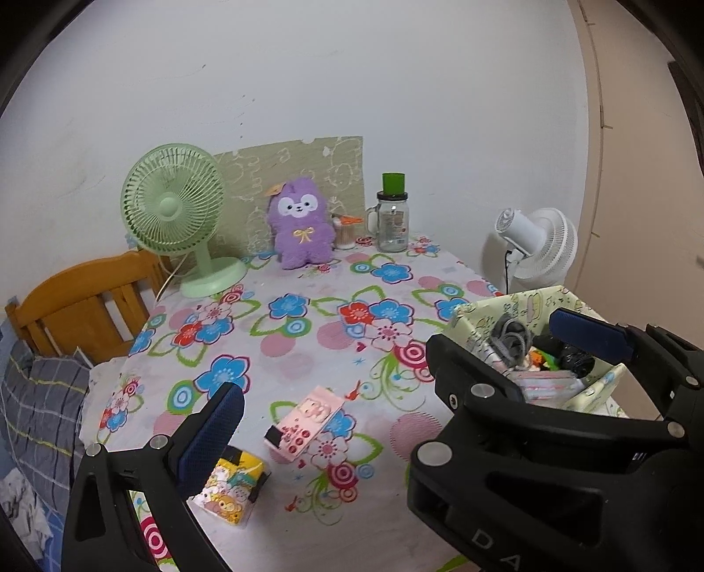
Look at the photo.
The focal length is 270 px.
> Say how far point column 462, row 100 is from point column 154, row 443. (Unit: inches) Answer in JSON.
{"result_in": 36.2}
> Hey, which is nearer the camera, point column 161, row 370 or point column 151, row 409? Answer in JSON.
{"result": "point column 151, row 409"}
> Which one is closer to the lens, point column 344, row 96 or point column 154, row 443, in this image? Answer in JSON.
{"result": "point column 154, row 443"}
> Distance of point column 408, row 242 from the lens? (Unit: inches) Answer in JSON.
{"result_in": 24.9}
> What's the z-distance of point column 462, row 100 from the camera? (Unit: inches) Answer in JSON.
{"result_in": 22.9}
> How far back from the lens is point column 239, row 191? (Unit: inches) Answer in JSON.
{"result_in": 23.2}
